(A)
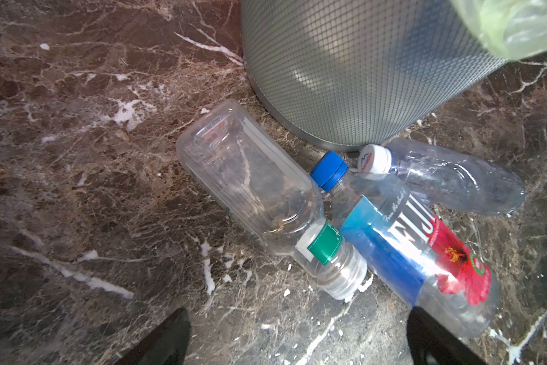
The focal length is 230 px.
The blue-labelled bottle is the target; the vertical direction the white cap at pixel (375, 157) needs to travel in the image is down.
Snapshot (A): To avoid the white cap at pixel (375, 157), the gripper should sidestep left.
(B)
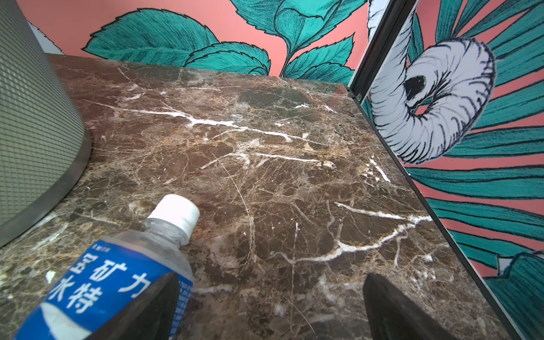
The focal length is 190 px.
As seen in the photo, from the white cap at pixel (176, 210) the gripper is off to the right.
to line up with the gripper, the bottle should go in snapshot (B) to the right.
